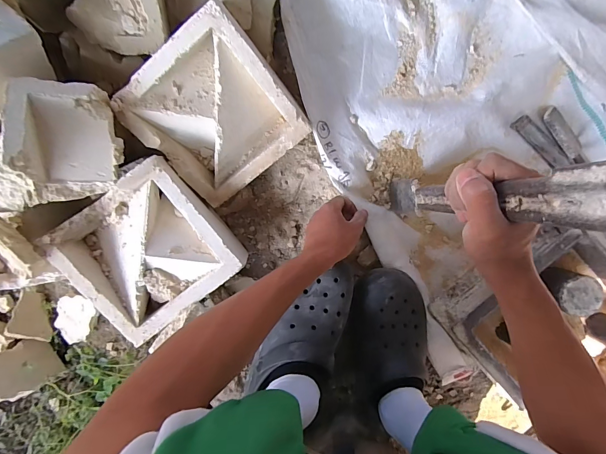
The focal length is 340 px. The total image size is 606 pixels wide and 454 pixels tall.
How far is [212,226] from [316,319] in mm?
200

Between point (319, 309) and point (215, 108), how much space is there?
31.6 centimetres

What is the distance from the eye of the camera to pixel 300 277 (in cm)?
41.2

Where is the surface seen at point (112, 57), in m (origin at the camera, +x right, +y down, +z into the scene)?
(-0.282, -0.253, 0.530)

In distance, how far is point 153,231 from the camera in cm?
50.4

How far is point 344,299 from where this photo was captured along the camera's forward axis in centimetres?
48.6

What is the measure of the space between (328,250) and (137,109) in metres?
0.319

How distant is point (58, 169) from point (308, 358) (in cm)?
39.6

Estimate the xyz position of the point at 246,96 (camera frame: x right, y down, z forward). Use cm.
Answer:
(-8.0, -18.8, 49.7)

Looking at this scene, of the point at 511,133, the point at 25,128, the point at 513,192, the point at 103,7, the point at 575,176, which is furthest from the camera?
the point at 511,133

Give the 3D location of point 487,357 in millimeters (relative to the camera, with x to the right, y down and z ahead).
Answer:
(260, 185, 454)

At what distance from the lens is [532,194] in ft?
0.704

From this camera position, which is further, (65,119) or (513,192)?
(65,119)

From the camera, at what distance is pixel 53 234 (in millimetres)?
476

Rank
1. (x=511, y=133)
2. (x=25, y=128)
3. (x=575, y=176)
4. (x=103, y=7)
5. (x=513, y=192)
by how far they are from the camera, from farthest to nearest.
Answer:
(x=511, y=133) → (x=103, y=7) → (x=25, y=128) → (x=513, y=192) → (x=575, y=176)

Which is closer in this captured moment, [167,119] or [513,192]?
[513,192]

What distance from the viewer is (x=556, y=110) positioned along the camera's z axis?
0.527 metres

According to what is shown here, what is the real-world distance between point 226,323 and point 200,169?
0.953 ft

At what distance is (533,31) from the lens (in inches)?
20.07

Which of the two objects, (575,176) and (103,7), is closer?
(575,176)

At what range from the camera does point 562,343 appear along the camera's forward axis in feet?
0.898

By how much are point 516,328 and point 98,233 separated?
1.851 ft

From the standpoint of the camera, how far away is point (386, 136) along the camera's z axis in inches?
21.63
